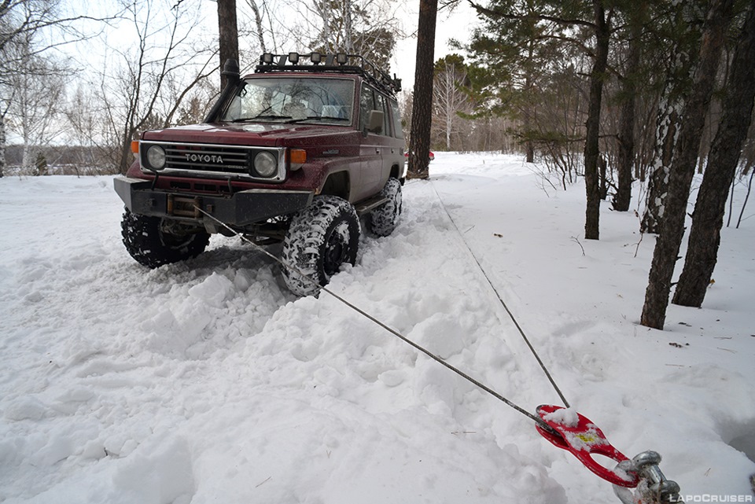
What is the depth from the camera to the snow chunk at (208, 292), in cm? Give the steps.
Opposite edges: (198, 299), (224, 275)
Physical span across the line of sight ≈ 27.5 cm
Apparent span = √((224 - 198)² + (299 - 275)²) = 35 px
Focal length ≈ 410 px
Depth = focal length × physical span / apparent span = 410 × 27.5 / 35 = 322.1 cm
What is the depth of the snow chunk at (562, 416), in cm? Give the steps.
Opposite edges: (542, 415), (577, 423)
Physical span across the line of sight ≈ 15.0 cm
Apparent span = √((577 - 542)² + (423 - 415)²) = 36 px
Depth = focal length × physical span / apparent span = 410 × 15.0 / 36 = 170.8 cm
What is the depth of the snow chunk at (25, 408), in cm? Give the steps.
Opposite edges: (4, 410), (47, 409)
Physical span across the line of sight ≈ 20.4 cm
Apparent span = √((47 - 4)² + (410 - 409)²) = 43 px
Depth = focal length × physical span / apparent span = 410 × 20.4 / 43 = 194.5 cm
